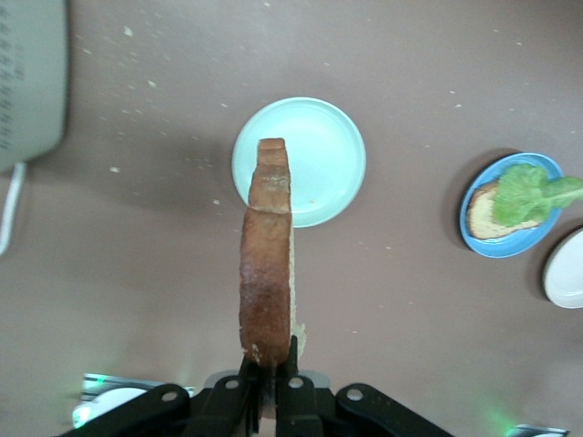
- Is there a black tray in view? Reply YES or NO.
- NO.
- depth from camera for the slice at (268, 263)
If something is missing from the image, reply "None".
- 11.8 cm.
